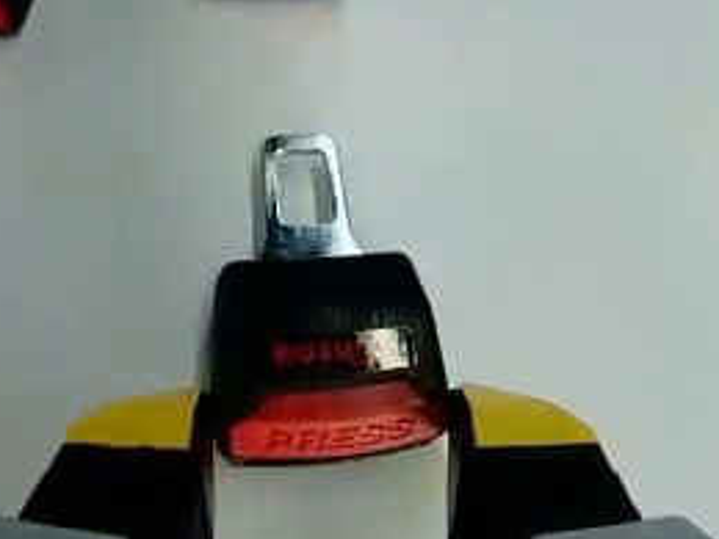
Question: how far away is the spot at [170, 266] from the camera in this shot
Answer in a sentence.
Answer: It's roughly 14.9 centimetres from the lens.

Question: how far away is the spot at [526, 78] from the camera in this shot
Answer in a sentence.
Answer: It's roughly 19.4 centimetres from the lens.

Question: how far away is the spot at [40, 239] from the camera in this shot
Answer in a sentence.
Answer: It's roughly 14.4 centimetres from the lens.

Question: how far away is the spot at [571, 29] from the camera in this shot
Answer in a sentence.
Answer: It's roughly 20.9 centimetres from the lens.

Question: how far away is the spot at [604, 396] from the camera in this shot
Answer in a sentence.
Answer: It's roughly 15.6 centimetres from the lens.

